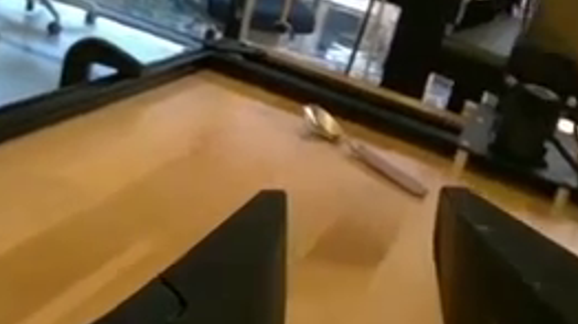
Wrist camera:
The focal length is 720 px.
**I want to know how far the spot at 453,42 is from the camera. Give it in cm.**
105.7

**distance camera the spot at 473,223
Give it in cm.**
9.8

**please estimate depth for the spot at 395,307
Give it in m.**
0.474

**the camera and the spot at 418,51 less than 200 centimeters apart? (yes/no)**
Yes

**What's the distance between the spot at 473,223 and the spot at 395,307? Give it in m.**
0.388

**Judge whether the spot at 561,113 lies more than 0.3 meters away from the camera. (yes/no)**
Yes

